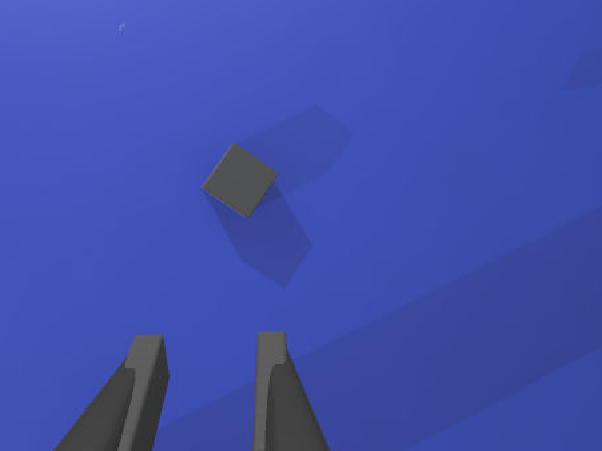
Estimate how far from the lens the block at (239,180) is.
22.6 centimeters

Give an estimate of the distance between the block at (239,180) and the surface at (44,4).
12.2 centimeters

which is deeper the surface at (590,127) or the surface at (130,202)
the surface at (590,127)

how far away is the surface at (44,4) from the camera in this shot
22.5 centimeters

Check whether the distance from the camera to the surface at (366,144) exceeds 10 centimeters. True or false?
true

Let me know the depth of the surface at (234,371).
25.7 centimeters

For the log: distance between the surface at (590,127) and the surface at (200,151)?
22.7 centimeters

